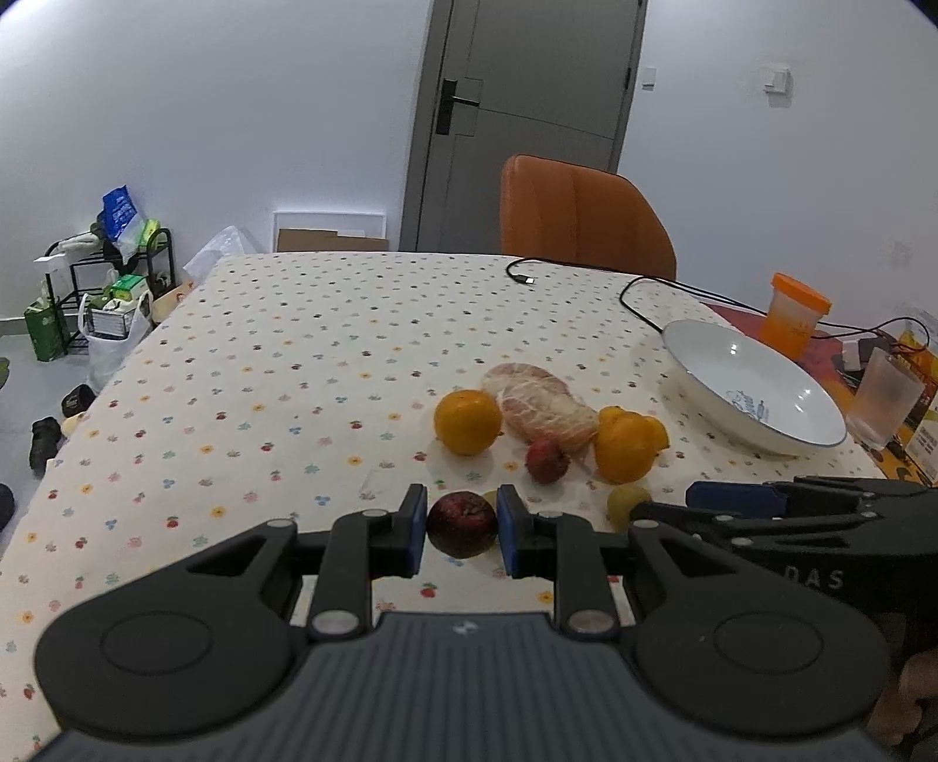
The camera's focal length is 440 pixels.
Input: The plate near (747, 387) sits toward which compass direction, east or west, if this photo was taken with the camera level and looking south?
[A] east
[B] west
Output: B
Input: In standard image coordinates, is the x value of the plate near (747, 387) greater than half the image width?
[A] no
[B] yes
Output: B
